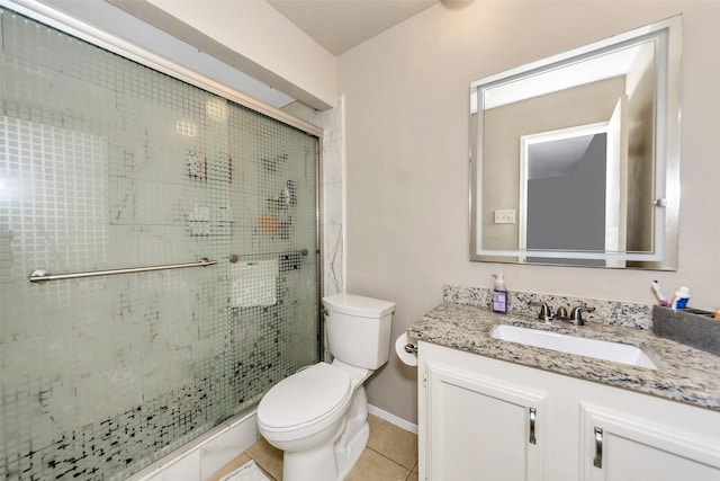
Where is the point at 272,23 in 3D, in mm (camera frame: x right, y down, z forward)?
(-469, -1168, 1415)

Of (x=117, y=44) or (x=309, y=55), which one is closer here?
(x=117, y=44)

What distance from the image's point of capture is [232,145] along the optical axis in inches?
55.6

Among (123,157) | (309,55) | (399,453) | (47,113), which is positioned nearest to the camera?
(47,113)

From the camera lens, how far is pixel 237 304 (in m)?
1.46

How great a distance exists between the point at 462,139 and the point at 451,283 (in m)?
0.73

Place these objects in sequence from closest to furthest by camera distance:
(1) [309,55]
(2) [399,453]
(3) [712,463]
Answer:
(3) [712,463] < (2) [399,453] < (1) [309,55]

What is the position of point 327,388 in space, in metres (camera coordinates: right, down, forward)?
(-0.15, 0.68, 1.21)

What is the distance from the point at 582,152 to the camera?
42.7 inches

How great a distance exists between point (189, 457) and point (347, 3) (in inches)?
92.1

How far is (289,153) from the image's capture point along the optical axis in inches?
67.2

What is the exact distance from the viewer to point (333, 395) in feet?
3.82

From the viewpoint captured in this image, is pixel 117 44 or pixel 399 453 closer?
pixel 117 44

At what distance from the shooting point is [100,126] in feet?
3.34

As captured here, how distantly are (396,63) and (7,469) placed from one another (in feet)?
7.61

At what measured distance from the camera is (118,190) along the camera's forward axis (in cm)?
106

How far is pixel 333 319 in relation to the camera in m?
1.51

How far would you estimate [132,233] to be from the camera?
110cm

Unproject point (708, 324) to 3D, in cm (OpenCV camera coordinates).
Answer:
(104, 25, 78)

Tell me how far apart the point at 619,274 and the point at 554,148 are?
0.57 meters

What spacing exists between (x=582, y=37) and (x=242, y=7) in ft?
5.00

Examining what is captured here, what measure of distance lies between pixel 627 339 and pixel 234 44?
78.7 inches

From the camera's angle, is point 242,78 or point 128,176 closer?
point 128,176
